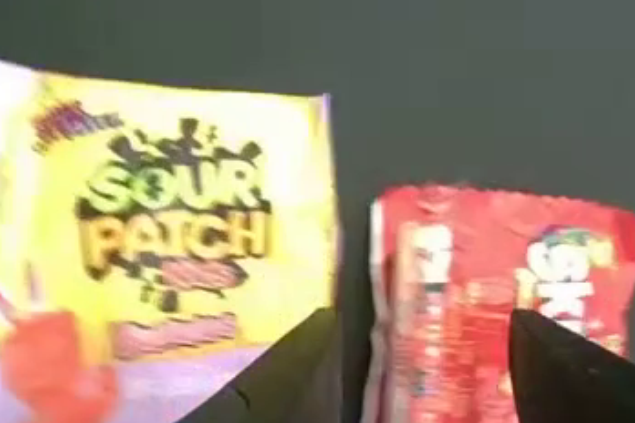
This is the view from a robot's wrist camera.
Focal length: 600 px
Is the gripper's aim off the red packet near (482, 252) by no more than 30 mm?

Yes.

Is the gripper's aim off the yellow Sour Patch packet near (150, 261) by no more than 30 mm?

No.

Along the approach axis only, how far from the fingertips to the red packet near (482, 252)?

35 mm.

